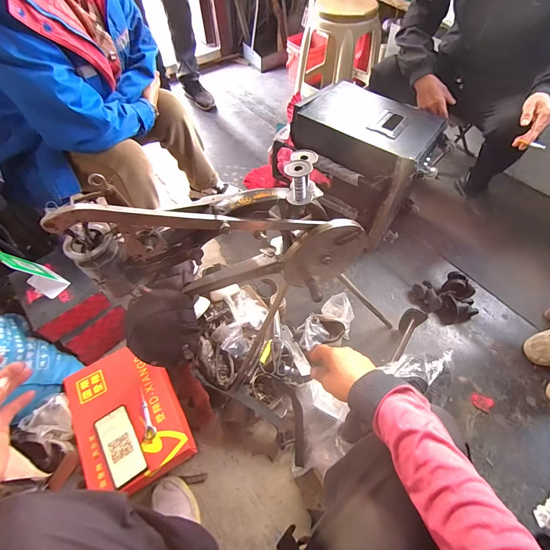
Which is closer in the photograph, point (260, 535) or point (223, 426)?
point (260, 535)

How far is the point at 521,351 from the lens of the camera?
0.92 metres

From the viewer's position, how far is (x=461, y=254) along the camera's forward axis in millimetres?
1146

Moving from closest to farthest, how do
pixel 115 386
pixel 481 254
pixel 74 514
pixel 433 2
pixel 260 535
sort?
pixel 74 514, pixel 260 535, pixel 115 386, pixel 433 2, pixel 481 254

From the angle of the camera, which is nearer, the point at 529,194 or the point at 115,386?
the point at 115,386

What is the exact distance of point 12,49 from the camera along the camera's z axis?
1.877ft

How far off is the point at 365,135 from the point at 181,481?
99.5cm

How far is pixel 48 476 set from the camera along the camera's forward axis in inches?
25.38

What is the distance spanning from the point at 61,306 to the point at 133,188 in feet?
1.15

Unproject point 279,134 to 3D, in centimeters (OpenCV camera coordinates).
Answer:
(1.4, -45.5, 99.9)

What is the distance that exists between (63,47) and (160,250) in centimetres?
50.7

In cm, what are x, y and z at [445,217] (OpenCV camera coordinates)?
(66.3, -22.5, 120.3)

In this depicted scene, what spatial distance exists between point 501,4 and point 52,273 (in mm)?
1375

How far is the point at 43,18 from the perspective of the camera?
0.56 metres

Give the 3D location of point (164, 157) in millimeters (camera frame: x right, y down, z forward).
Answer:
(-518, -551, 1447)

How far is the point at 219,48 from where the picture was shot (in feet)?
5.68

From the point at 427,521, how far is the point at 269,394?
0.53 m

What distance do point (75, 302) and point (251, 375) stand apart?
1.560 ft

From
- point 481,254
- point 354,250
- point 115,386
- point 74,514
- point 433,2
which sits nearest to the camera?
point 74,514

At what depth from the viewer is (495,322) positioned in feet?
3.18

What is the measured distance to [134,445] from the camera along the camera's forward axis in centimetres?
67.3

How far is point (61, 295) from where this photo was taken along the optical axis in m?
0.79
